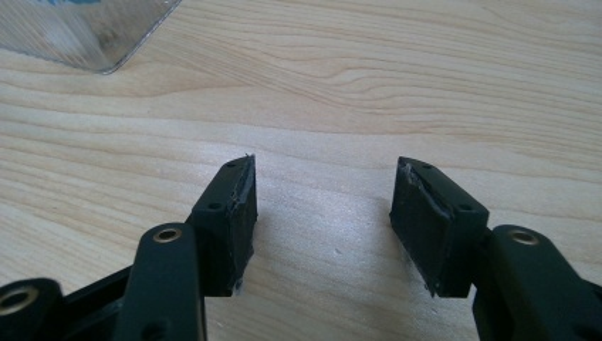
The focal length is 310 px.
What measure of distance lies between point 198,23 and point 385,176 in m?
0.131

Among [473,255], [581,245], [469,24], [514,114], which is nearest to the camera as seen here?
[473,255]

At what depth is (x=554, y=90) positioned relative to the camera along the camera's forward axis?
0.137 meters

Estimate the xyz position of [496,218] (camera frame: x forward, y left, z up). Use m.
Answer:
(0.109, -0.070, -0.017)

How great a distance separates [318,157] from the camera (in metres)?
0.124

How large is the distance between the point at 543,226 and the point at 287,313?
0.093m

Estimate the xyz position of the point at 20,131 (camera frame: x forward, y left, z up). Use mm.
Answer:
(134, 123, 17)

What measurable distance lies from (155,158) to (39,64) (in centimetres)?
9.3

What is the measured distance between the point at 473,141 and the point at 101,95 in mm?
166

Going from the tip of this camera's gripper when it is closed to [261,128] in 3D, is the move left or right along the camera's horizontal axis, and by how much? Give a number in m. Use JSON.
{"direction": "left", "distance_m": 0.025}

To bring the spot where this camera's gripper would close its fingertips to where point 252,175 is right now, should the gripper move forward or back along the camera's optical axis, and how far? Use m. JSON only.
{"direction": "back", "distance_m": 0.022}

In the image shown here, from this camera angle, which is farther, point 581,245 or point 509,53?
point 509,53

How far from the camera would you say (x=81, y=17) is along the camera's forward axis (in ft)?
0.417

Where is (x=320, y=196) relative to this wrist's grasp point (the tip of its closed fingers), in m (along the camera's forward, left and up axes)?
(0.003, 0.001, -0.003)

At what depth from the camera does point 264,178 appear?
0.120 meters

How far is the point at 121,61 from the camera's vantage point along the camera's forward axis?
152 mm

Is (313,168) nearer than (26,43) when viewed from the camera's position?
Yes

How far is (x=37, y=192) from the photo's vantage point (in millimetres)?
119

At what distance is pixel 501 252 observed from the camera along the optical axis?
0.203 ft

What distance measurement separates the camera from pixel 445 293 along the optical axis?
73mm

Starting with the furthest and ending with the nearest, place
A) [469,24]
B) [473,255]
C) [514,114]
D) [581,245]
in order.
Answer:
[469,24] → [514,114] → [581,245] → [473,255]

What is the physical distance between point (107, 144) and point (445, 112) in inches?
5.70

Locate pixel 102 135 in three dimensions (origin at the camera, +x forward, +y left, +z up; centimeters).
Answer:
(13.2, 8.5, 1.5)

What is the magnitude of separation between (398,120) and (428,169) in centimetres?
5.2

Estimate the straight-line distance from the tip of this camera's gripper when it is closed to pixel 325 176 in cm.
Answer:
0.8

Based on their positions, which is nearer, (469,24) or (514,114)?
(514,114)

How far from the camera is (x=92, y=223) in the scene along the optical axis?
112 mm
